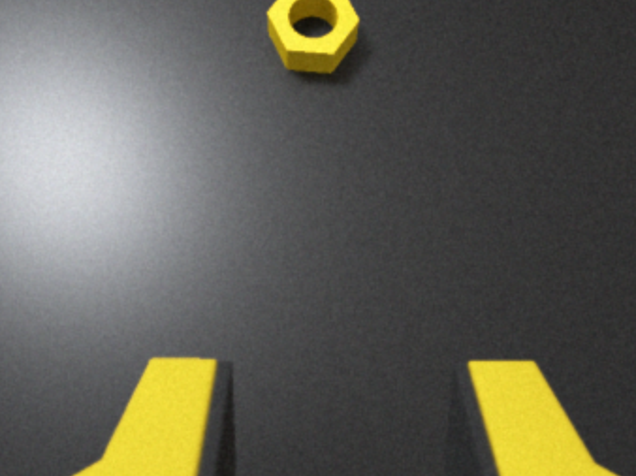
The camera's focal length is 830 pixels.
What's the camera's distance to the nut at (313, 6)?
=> 34.5 cm
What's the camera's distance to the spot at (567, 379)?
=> 31.4 cm
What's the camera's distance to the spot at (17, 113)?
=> 33.7 cm
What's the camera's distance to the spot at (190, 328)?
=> 31.5 cm
